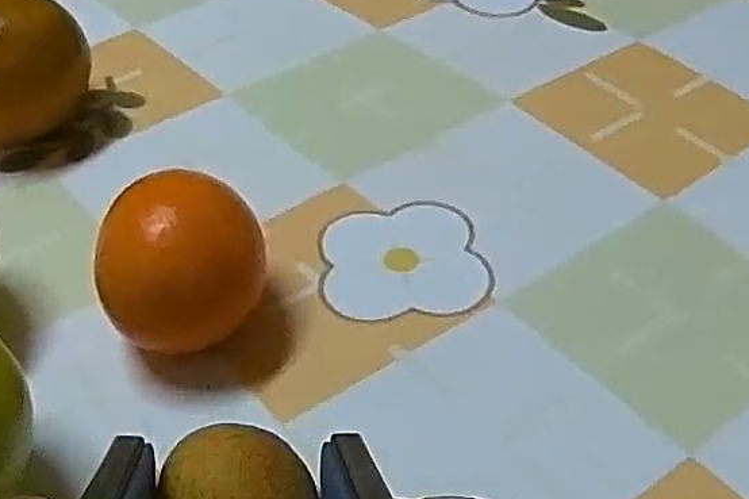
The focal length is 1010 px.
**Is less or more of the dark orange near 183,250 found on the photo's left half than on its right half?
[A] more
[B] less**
A

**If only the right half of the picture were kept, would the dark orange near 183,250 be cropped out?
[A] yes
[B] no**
A

